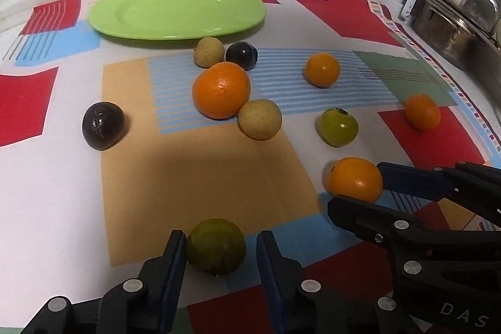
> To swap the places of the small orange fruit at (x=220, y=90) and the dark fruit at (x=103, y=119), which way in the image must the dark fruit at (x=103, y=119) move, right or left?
right
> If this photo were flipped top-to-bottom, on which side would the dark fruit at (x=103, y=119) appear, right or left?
left
